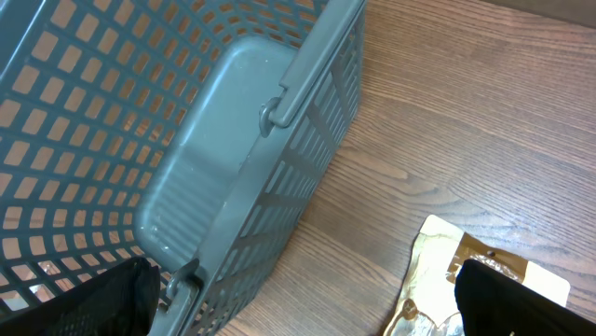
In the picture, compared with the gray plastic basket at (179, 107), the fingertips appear lower.
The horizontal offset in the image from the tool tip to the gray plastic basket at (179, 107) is 7 inches to the left.
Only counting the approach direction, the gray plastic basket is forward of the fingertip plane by 14 inches.
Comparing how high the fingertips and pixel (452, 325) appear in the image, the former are higher.
